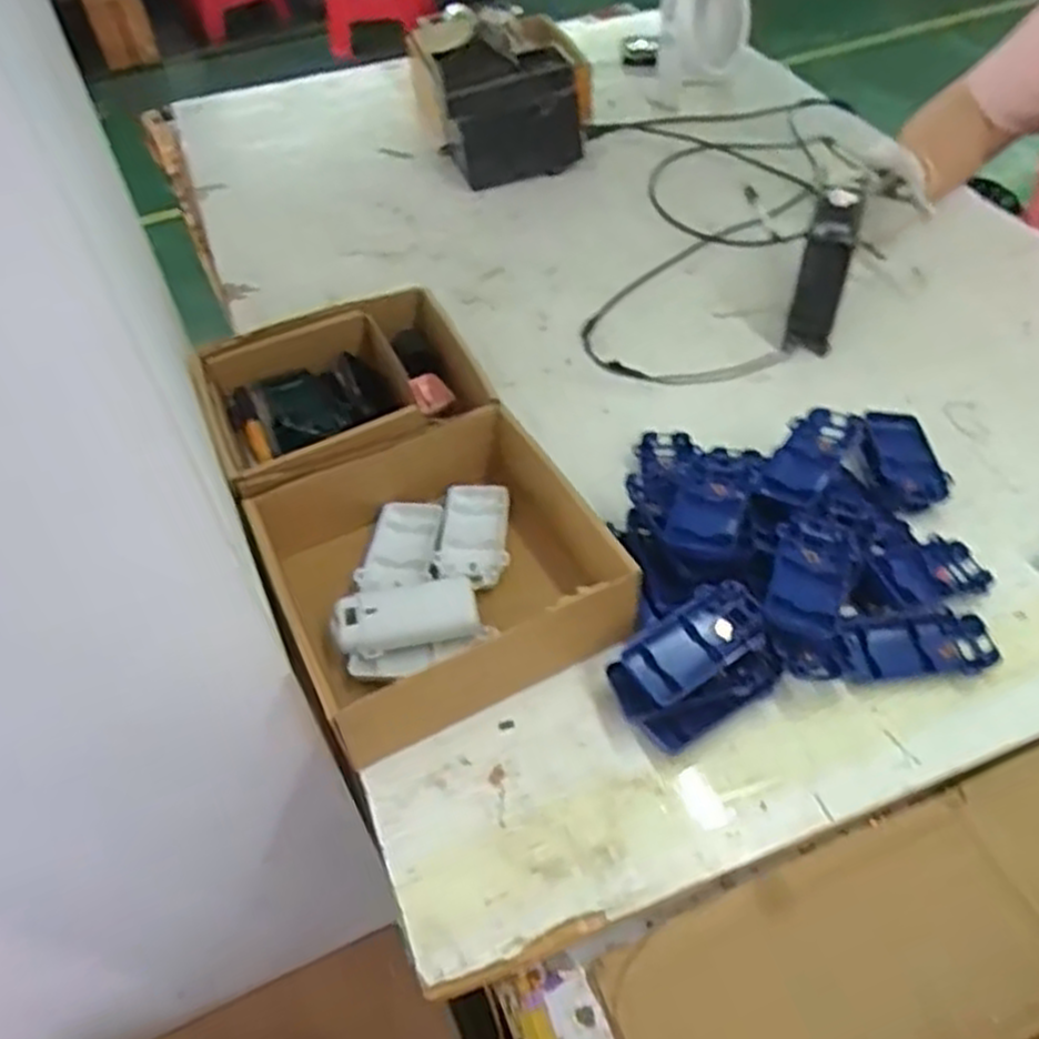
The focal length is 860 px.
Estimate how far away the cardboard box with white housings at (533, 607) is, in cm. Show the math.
Endpoints: (313, 688), (623, 547)
Physical size: about 23.3 cm
Size in pixels = sqrt((623 - 313)^2 + (688 - 547)^2) = 341 px
Distance = focal length * physical size / size in pixels = 860 * 23.3 / 341 = 58.8 cm
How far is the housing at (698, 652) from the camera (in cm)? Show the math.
Endpoints: (615, 692), (758, 606)
Physical size: about 10.6 cm
Size in pixels = sqrt((758 - 615)^2 + (692 - 606)^2) = 167 px
Distance = focal length * physical size / size in pixels = 860 * 10.6 / 167 = 54.6 cm
